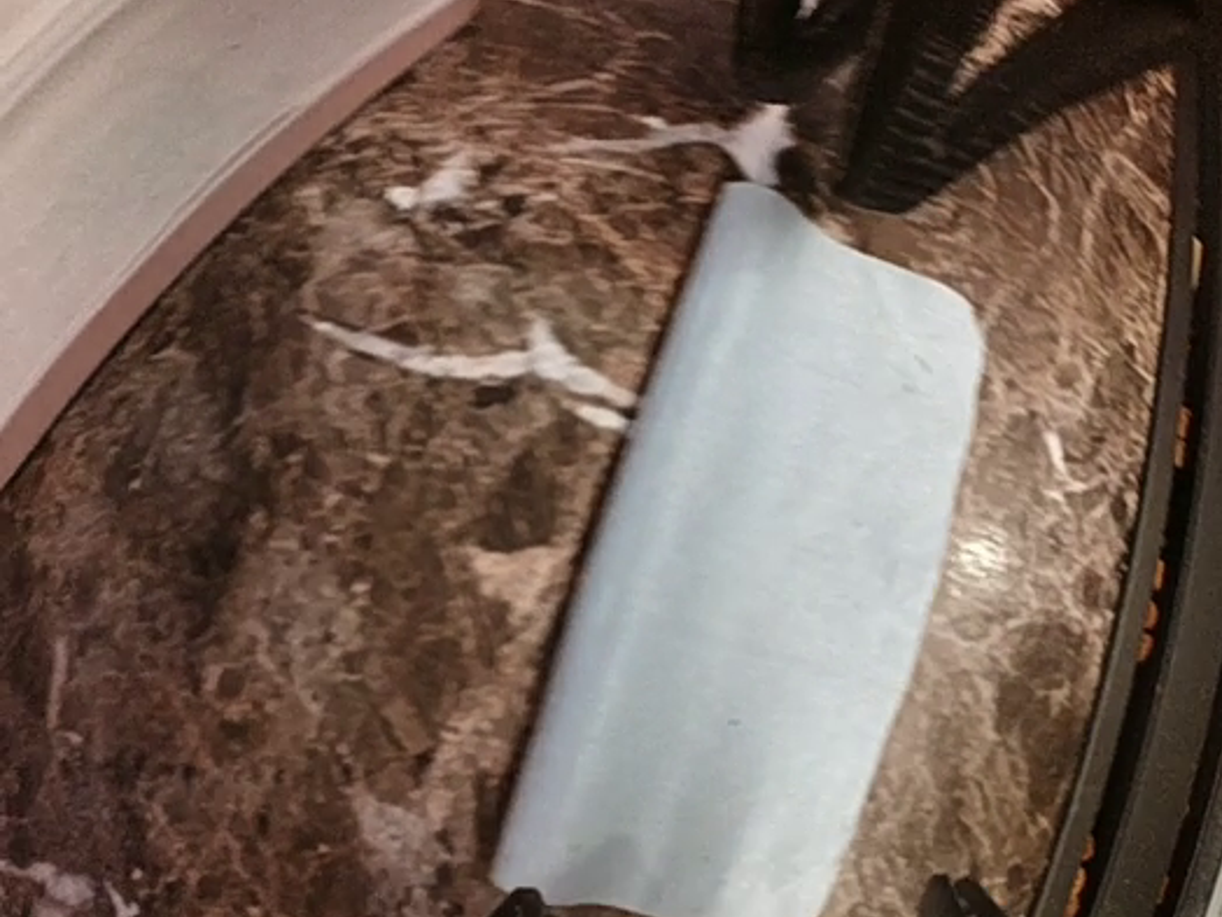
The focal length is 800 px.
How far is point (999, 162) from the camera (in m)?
0.178
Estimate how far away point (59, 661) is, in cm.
11.4
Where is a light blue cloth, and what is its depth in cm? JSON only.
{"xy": [742, 635], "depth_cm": 14.5}
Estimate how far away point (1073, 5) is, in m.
0.104
